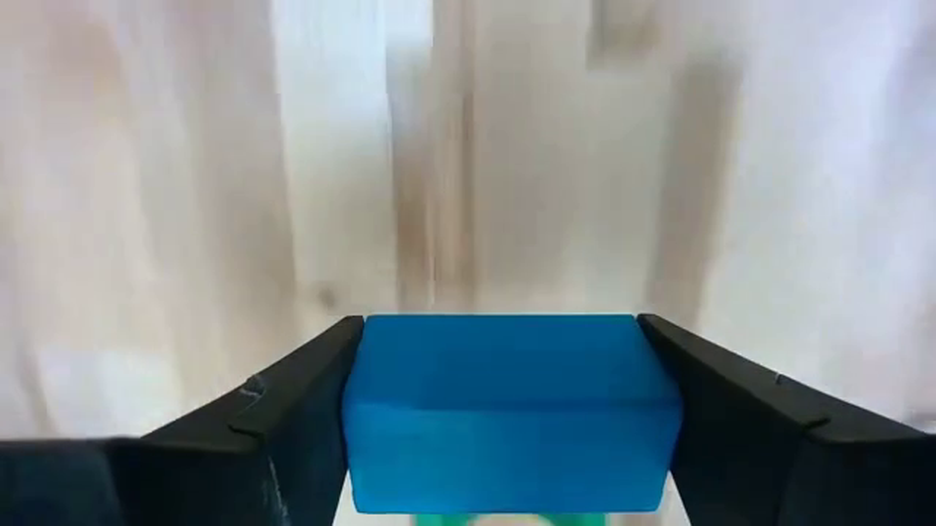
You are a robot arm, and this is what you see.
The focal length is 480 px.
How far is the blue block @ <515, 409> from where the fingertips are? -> About 3.0 cm straight-line.
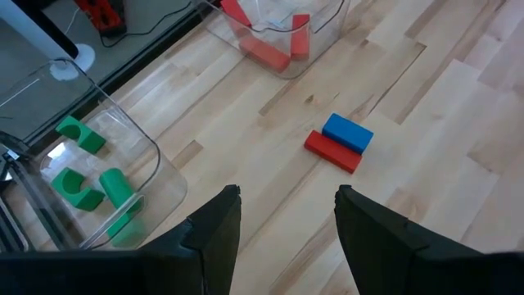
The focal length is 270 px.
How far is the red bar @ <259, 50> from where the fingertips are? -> About 37.6 cm straight-line.
